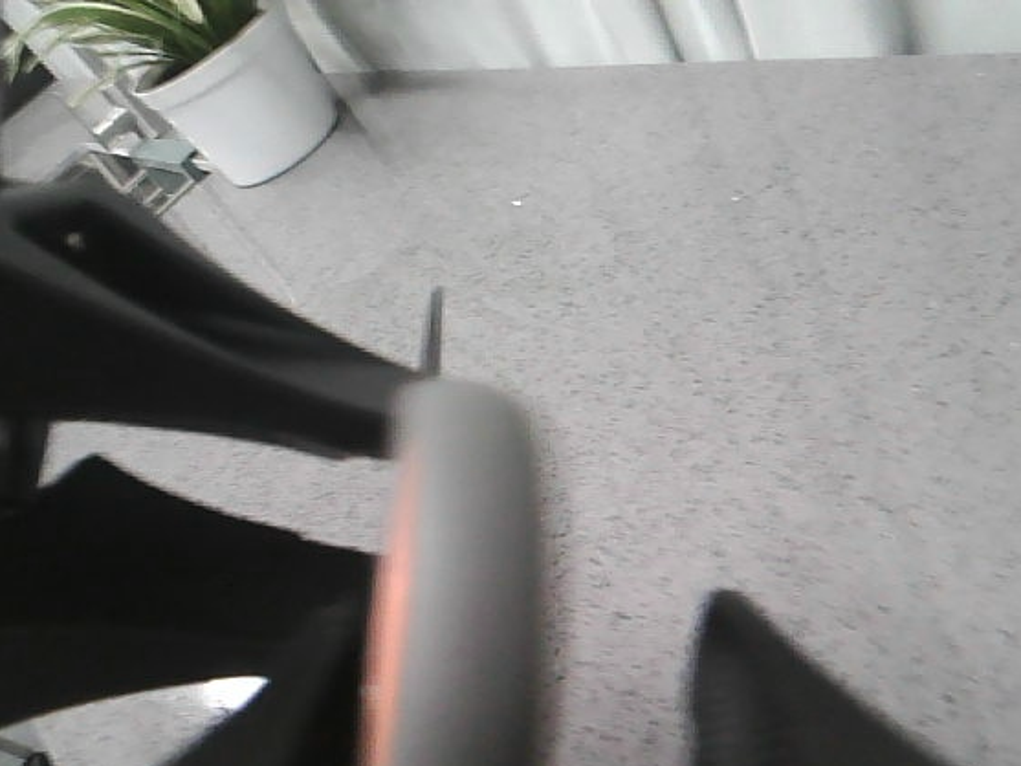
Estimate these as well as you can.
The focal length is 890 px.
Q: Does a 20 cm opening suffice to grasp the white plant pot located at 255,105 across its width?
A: yep
